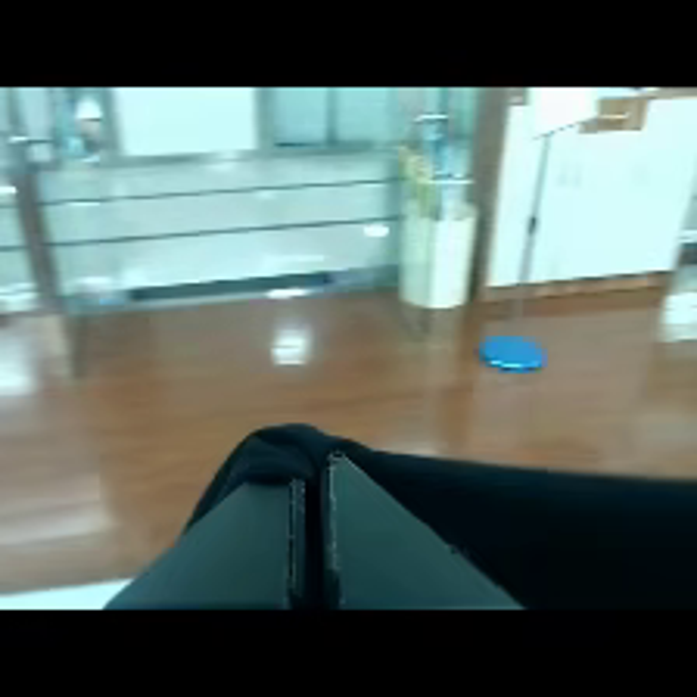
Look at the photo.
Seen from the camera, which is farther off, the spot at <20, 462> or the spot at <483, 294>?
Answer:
the spot at <483, 294>
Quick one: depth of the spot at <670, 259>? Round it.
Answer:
about 1.6 metres
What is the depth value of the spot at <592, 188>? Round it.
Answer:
about 1.5 metres
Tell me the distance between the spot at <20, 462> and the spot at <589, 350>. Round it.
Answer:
about 1.0 metres
